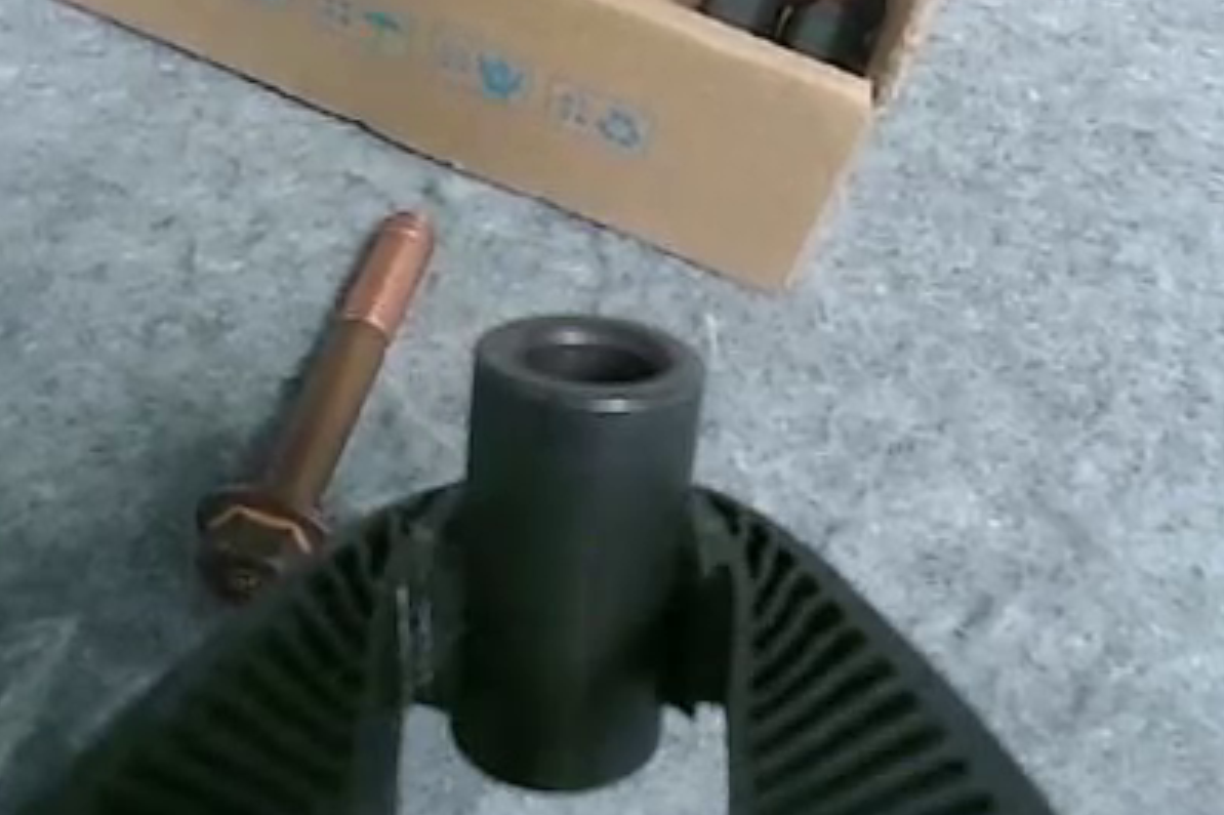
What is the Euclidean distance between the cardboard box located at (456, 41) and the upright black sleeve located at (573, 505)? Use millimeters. The real-world distance between the cardboard box located at (456, 41) and the upright black sleeve located at (573, 505) is approximately 140 mm.
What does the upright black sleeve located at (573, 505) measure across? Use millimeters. From the image, the width of the upright black sleeve located at (573, 505) is estimated at 20 mm.
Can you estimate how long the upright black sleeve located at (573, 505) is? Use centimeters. The physical length of the upright black sleeve located at (573, 505) comes to roughly 4.1 cm.
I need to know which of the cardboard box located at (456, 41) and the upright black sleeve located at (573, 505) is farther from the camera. For the cardboard box located at (456, 41) versus the upright black sleeve located at (573, 505), the deeper object is the cardboard box.
